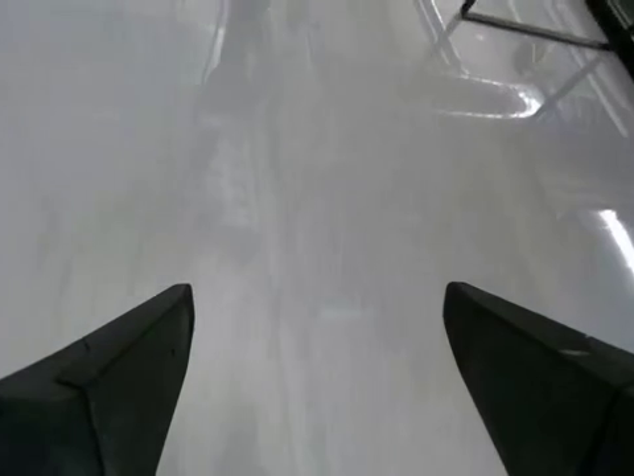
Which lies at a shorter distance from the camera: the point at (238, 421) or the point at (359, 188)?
The point at (238, 421).
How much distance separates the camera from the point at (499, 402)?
3.5 inches.
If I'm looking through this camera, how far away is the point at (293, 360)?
8.1 inches.
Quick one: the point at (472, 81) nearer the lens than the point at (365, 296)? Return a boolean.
False
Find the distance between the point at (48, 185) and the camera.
8.0 inches.
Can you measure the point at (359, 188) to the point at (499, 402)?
7.7 inches.
